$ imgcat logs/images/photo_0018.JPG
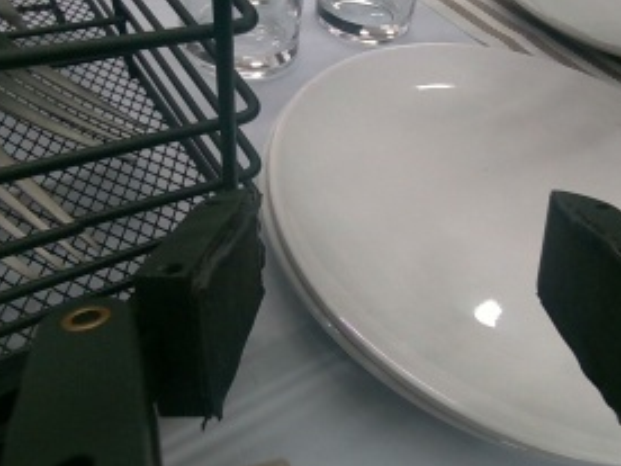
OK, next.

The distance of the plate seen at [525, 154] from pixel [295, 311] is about 13.5 cm.
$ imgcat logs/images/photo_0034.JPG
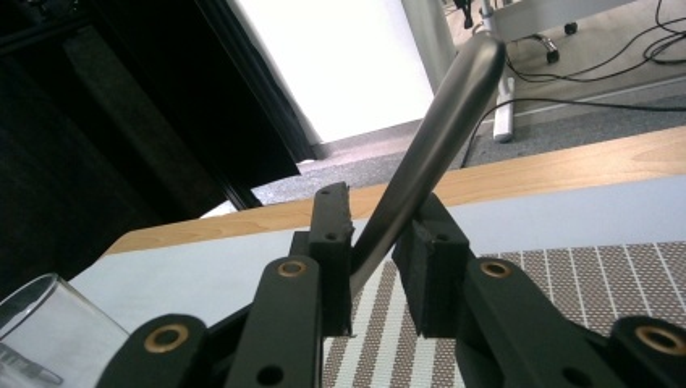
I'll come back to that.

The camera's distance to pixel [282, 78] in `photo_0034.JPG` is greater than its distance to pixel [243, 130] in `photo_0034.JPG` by 34.2 cm.
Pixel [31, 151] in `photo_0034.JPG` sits 106.5 cm from the camera.
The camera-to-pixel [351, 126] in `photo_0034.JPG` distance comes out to 188.3 cm.
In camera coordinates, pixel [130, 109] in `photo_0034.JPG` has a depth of 134.4 cm.
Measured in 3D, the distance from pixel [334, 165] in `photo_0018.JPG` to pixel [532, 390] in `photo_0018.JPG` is 10.6 cm.
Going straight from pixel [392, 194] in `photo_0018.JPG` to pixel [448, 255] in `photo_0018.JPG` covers 3.4 cm.
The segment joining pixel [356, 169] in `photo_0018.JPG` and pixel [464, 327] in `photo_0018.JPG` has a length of 7.6 cm.
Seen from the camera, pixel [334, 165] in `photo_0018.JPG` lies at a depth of 19.0 cm.
